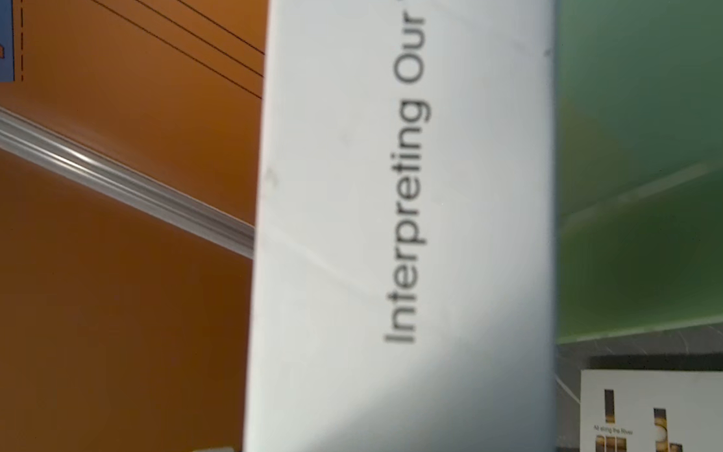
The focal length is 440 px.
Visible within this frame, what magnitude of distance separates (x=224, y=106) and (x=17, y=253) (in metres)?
0.390

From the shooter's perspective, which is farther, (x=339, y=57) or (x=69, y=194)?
(x=69, y=194)

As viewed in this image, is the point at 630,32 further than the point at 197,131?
No

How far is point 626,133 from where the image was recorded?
21.1 cm

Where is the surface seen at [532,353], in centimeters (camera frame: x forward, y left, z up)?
(7.0, -2.7, -1.8)

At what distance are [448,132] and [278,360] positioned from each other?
1.74 inches

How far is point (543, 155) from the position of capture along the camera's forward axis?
6.8 centimetres

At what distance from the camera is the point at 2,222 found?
735 mm

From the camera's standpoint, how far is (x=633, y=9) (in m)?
0.236

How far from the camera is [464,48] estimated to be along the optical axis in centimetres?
6.8

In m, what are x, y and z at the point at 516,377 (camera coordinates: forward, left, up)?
(0.071, -0.025, -0.022)

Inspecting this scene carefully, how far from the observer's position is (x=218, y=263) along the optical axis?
0.881 m

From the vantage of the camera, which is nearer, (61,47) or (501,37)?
(501,37)

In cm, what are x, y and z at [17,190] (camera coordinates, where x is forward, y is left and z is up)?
(75.9, 55.7, 6.0)

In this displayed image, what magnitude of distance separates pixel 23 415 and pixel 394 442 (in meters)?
0.785

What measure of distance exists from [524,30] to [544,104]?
0.012 metres

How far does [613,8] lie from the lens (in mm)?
251

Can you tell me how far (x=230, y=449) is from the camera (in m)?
0.094

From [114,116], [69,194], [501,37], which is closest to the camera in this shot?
[501,37]

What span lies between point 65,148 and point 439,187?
898 millimetres

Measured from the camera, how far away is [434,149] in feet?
0.230

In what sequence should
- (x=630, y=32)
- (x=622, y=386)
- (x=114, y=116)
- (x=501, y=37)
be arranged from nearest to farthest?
(x=501, y=37) < (x=630, y=32) < (x=622, y=386) < (x=114, y=116)

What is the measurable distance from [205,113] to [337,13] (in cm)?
66.1
